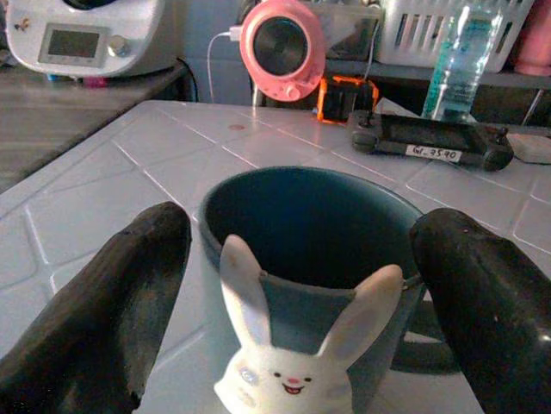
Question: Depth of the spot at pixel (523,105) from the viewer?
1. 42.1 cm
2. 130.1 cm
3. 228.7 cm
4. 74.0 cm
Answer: 4

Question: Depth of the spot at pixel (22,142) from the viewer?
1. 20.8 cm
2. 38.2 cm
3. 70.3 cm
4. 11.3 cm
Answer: 2

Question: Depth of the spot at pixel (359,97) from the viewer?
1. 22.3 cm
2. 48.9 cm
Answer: 2

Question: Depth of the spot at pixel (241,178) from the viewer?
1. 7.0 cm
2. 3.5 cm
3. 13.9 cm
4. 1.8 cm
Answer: 3

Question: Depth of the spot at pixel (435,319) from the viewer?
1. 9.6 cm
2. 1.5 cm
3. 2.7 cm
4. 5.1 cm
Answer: 1

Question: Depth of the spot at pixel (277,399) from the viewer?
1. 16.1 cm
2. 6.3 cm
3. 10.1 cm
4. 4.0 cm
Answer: 3

